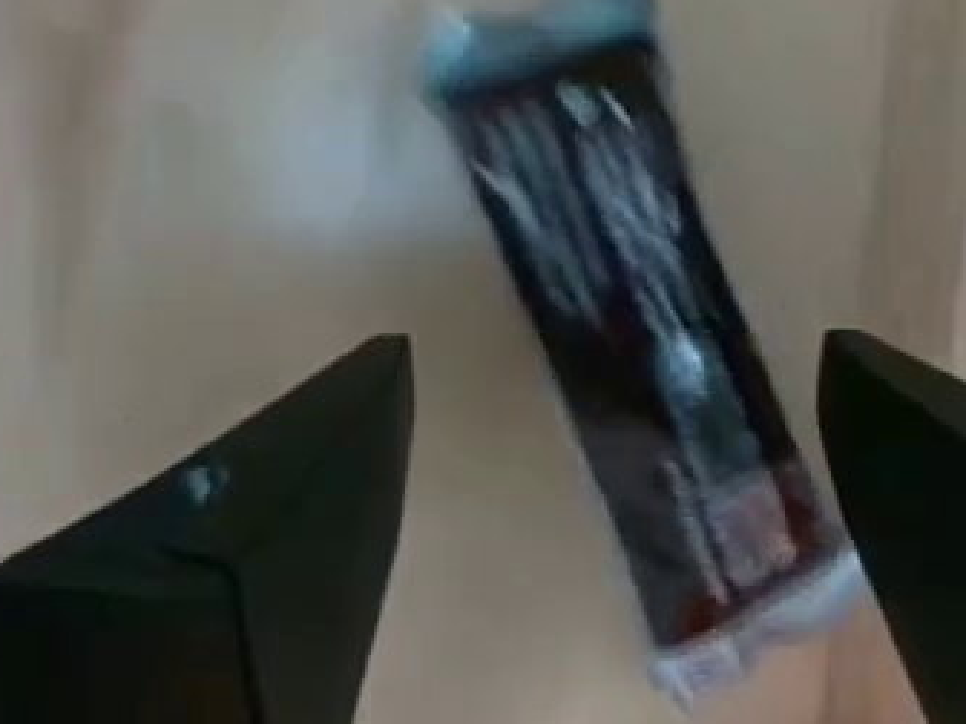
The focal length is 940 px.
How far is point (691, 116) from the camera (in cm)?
12.5
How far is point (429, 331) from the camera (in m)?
0.13
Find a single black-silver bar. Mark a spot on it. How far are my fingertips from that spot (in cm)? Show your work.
Where the fingertips would meet: at (642, 384), depth ≈ 10.9 cm
Single black-silver bar: at (636, 380), depth ≈ 11.4 cm
Forward = object depth - fingertip depth = 11.4 - 10.9 = 0.5 cm
Right of the fingertips ≈ 0.0 cm
Down from the fingertips ≈ 0.1 cm
Straight-line distance = sqrt(forward^2 + right^2 + down^2) = sqrt(0.5^2 + 0.0^2 + 0.1^2) = 0.5 cm
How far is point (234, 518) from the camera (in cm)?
6.4
